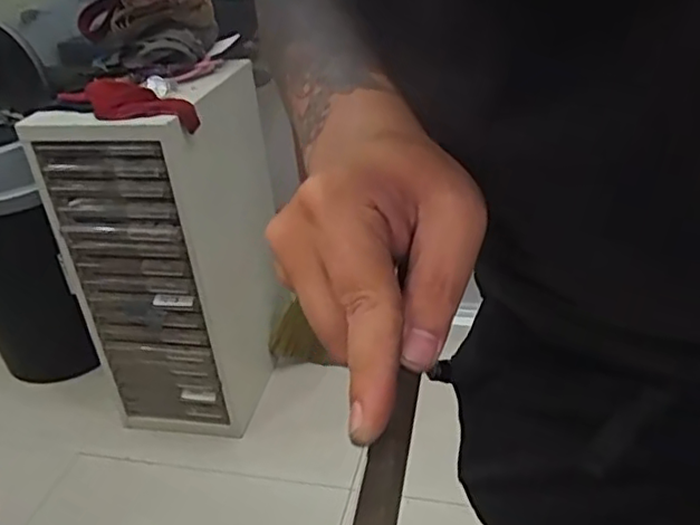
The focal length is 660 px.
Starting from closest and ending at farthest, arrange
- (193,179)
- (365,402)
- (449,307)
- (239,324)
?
(365,402) < (449,307) < (193,179) < (239,324)

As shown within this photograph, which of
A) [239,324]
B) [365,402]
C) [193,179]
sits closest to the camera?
[365,402]

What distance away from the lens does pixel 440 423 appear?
1311 millimetres

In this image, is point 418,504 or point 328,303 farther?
point 418,504

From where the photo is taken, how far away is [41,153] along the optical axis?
117.3 cm

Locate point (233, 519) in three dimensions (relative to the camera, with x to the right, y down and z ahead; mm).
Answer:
(-235, 522, 1346)

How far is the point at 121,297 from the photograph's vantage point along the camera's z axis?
51.29 inches

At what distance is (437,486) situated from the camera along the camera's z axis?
1243 millimetres

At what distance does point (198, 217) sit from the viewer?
1.192 metres

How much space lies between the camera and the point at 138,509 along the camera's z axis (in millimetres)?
1371

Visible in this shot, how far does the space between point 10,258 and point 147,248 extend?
0.549 m

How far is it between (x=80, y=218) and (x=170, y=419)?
0.477 meters

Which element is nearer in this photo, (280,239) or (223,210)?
(280,239)

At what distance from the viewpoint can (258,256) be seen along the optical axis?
58.11 inches

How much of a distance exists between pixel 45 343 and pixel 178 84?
0.787 m

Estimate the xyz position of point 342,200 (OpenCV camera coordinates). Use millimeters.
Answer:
(-3, -21, 222)

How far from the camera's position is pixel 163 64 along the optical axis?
49.39 inches

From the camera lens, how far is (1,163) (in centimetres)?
132.5

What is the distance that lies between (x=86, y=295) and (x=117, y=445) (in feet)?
1.190

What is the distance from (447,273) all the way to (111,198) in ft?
3.741

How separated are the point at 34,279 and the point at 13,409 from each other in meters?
0.558

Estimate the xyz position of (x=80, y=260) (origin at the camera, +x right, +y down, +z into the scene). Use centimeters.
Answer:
(-51.4, -0.3, 127.8)

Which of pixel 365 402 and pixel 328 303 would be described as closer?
pixel 365 402
